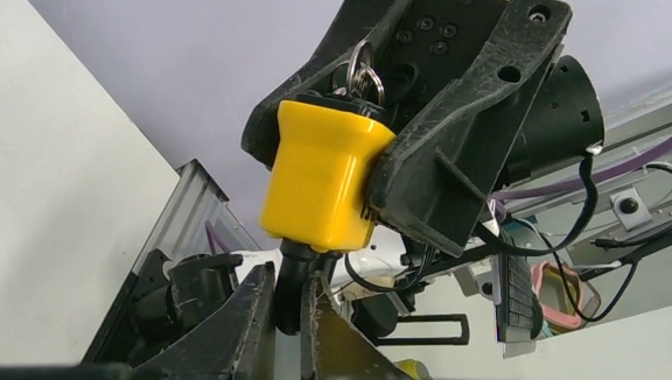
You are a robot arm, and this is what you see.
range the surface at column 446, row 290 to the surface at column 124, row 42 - 1.772 m.
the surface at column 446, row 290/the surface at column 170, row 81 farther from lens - The surface at column 446, row 290.
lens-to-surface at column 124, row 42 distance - 0.710 m.
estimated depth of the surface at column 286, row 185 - 0.132 m.
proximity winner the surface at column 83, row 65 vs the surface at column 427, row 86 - The surface at column 427, row 86.
